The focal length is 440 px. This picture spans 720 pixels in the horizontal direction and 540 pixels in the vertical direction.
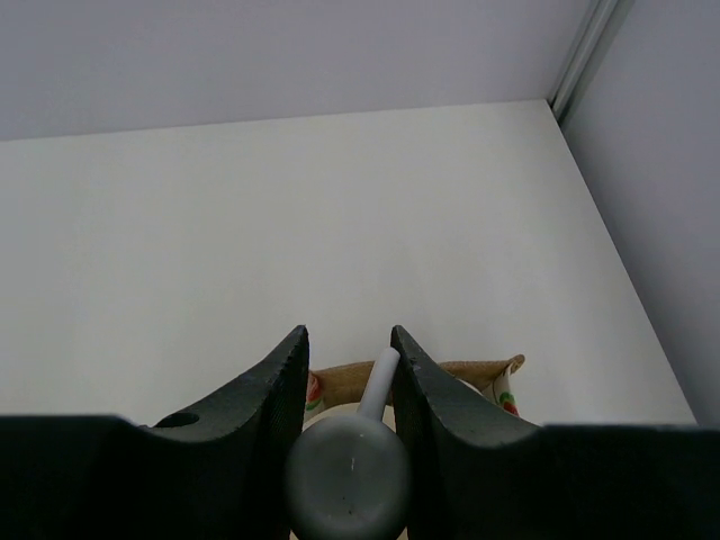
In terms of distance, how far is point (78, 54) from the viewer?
479 mm

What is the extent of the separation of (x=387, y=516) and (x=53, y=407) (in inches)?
17.03

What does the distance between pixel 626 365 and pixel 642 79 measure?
298 mm

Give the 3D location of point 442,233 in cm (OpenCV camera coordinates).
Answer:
(9.4, -4.6, 50.1)

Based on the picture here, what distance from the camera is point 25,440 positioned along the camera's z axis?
33 mm

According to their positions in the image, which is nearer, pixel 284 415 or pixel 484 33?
pixel 284 415

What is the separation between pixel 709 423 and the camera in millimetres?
413

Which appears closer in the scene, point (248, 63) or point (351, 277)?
point (351, 277)

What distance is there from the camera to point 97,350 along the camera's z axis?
429 mm

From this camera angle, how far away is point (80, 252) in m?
0.485

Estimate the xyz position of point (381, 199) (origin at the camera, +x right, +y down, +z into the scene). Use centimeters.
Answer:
(2.6, -8.8, 52.4)

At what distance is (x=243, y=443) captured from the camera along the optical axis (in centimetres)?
6.9

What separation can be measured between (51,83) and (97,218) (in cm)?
16.5

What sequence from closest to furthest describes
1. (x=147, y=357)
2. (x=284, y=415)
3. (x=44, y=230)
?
(x=284, y=415) < (x=147, y=357) < (x=44, y=230)

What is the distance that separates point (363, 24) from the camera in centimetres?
48.7

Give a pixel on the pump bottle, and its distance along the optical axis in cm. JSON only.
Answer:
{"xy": [343, 478], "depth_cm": 9.0}

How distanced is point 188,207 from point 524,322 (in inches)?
15.62

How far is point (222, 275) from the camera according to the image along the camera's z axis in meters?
0.473
